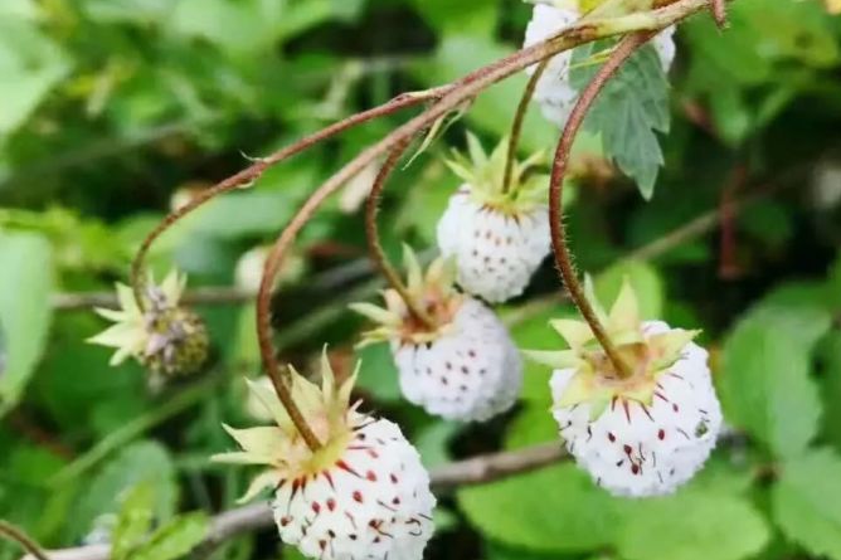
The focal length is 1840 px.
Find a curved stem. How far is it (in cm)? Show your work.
Pixel: (560, 178)
Opposite edges: (616, 374), (621, 39)
Size in the image = √((621 - 616)² + (374 - 39)²) = 335 px
Actual size ≈ 2.8 cm
Distance from the camera = focal length · actual size / size in the image = 1840 · 2.8 / 335 = 15.4 cm
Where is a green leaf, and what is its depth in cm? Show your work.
Pixel: (774, 370)
Opposite edges: (767, 447), (784, 287)
Size in the image = √((784 - 767)² + (447 - 287)²) = 161 px
Actual size ≈ 2.0 cm
Distance from the camera = focal length · actual size / size in the image = 1840 · 2.0 / 161 = 22.9 cm
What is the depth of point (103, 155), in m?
0.295
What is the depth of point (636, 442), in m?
0.162
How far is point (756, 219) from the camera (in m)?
0.265
